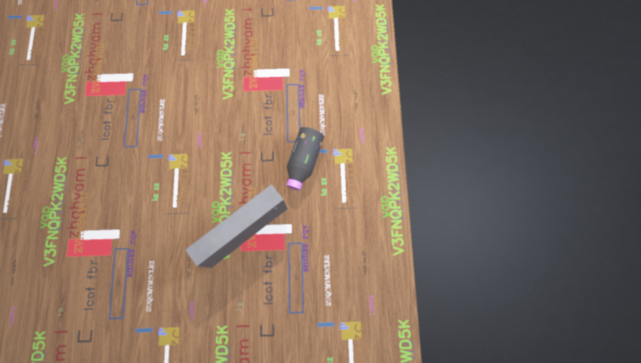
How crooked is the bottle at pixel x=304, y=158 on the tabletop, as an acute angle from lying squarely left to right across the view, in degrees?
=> ~72 degrees
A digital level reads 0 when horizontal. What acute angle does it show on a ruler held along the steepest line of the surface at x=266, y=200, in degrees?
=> ~0 degrees
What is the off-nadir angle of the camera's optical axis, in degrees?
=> ~14 degrees
